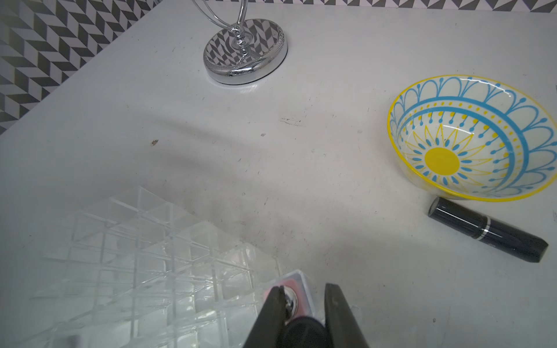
Give me the side offset to the blue-and-yellow patterned bowl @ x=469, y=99, measured from the fingertips. Give it in cm. Reply in plain English.
Roughly 15.8 cm to the right for the blue-and-yellow patterned bowl.
Looking down the gripper's axis, how far ahead of the tips is the blue-and-yellow patterned bowl, in cm? Answer in a sentence.
It's 13.5 cm.
